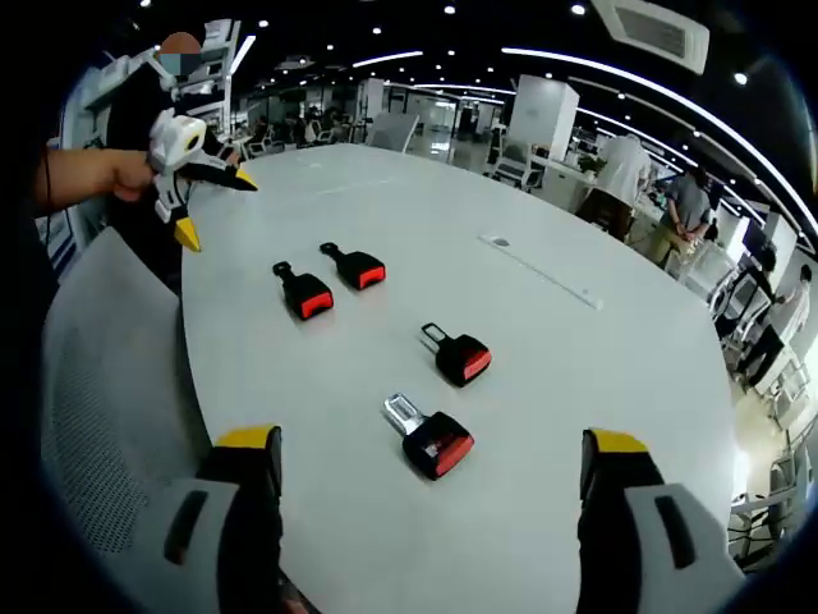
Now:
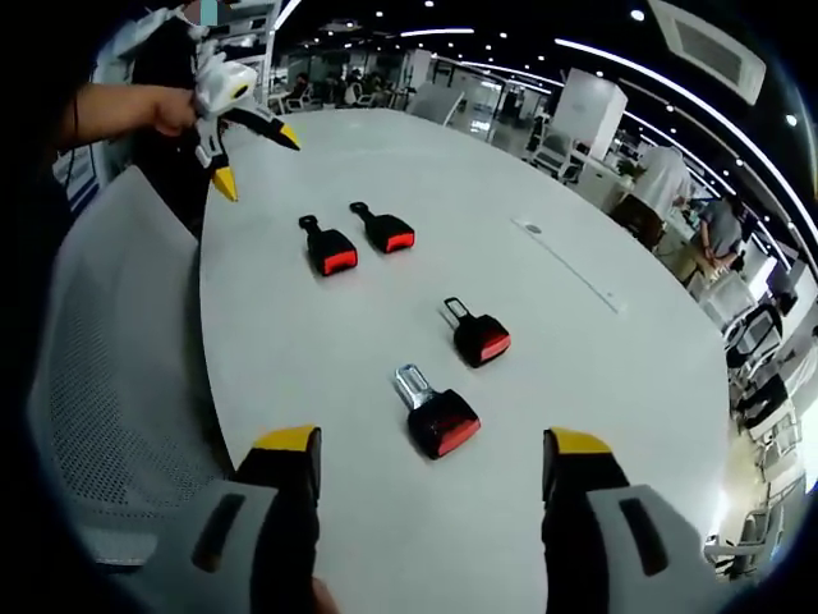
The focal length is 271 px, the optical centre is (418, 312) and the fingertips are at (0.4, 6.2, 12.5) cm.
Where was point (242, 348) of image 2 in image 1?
[234, 399]
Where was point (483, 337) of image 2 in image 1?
[464, 356]
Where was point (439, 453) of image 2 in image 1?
[437, 473]
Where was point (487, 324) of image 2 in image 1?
[466, 343]
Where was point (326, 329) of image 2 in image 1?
[311, 371]
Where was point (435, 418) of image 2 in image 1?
[428, 441]
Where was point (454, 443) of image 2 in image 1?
[451, 462]
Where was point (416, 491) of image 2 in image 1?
[419, 511]
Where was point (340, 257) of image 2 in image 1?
[316, 300]
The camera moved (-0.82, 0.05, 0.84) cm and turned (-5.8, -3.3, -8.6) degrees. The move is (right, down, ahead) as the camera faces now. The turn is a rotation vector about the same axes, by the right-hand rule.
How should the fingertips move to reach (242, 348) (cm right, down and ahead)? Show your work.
Match in image 1: (234, 399)
Lens distortion: too large to triangulate
Depth by eye ≈ 23.5 cm
Right of the camera ≈ -18.2 cm
Down from the camera ≈ 3.7 cm
Offset = (right, down, depth) − fingertips = (-18.2, 3.7, 23.5) − (0.4, 6.2, 12.5) = (-18.6, -2.5, 11.0) cm
Between the fingers? no
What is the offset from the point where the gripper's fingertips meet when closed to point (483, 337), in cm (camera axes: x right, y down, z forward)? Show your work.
Match in image 1: (464, 356)
Lens distortion: small
Without the rotation = (464, 356) rotated by (5.8, 3.3, 8.6) degrees = (474, 336)
Parallax in x = 474 − 483 = -9 px, too small to triangulate
Depth by eye ≈ 26.5 cm
Right of the camera ≈ 6.5 cm
Down from the camera ≈ 2.5 cm
Offset = (right, down, depth) − fingertips = (6.5, 2.5, 26.5) − (0.4, 6.2, 12.5) = (6.1, -3.7, 14.0) cm
Between the fingers? no
